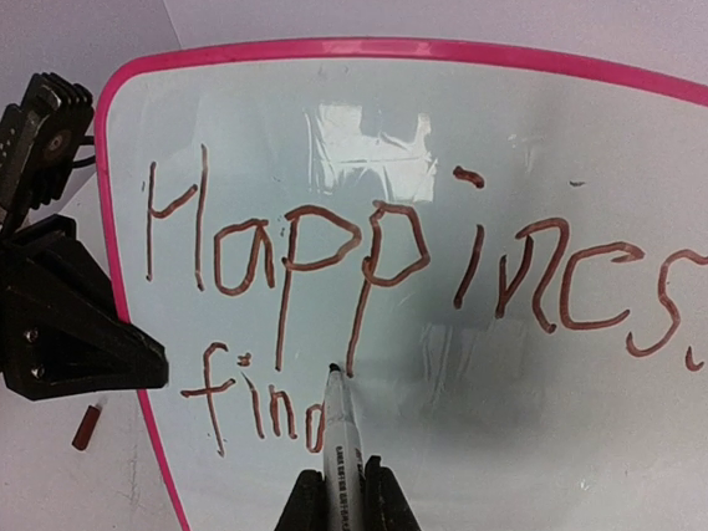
From the camera's point of view, which is nearer: pixel (56,442) or the marker seen at (342,439)?
Answer:
the marker seen at (342,439)
Please compare pixel (427,161) and pixel (227,220) and say which is nearer to the camera.
Answer:
pixel (427,161)
How far is pixel (408,526) from me, looking through this camera? In inches, please.
Answer:
2.6 inches
